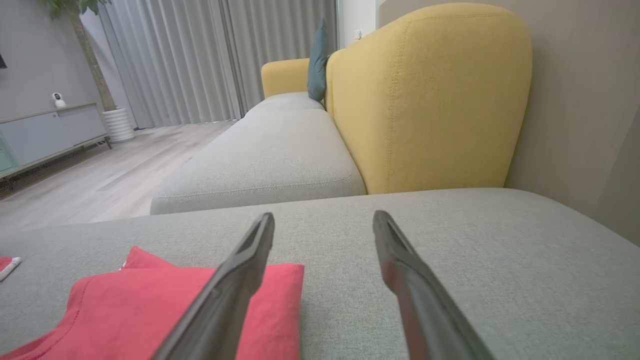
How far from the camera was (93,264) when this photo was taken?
31.2 centimetres

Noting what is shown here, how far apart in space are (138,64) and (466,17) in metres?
4.166

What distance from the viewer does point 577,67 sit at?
395mm

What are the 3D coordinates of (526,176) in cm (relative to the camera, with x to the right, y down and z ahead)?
(44.7, -5.1, 52.1)

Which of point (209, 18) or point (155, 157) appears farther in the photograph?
point (209, 18)

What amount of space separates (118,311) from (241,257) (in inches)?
7.23

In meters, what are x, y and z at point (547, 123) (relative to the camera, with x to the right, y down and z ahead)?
(0.444, -0.150, 0.465)

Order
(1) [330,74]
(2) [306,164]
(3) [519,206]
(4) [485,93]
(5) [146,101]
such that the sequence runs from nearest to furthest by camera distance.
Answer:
(3) [519,206] → (4) [485,93] → (2) [306,164] → (1) [330,74] → (5) [146,101]

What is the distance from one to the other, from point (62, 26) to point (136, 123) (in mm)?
1364

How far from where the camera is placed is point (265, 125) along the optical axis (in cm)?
108.6

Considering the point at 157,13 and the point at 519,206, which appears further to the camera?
the point at 157,13

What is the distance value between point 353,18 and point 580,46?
2.243 metres

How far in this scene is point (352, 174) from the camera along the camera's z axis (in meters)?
0.645

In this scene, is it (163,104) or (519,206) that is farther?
(163,104)

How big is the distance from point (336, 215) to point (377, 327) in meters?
0.190

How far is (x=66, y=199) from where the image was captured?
1.498 m

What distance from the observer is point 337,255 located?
28.7cm

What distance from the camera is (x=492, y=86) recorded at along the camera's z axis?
0.451 metres

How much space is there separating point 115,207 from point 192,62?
2760mm

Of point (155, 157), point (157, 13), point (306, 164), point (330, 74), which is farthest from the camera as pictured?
point (157, 13)

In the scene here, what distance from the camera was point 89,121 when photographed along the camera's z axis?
2397 mm

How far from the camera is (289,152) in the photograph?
72.0 centimetres

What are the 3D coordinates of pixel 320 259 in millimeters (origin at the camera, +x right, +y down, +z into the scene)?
(0, 68, 282)
